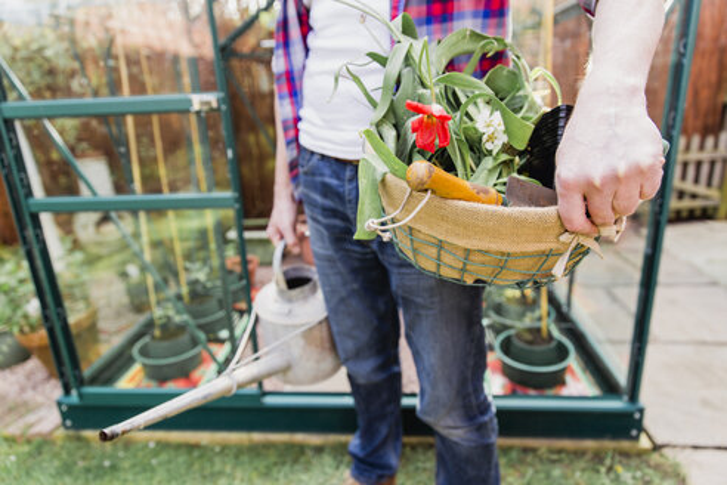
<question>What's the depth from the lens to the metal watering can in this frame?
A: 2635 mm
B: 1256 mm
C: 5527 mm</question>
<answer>B</answer>
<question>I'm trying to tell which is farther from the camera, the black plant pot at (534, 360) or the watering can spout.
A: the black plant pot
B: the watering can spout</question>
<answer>A</answer>
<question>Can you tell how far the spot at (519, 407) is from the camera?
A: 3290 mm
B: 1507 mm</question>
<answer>B</answer>
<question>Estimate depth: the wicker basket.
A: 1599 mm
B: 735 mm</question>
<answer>B</answer>
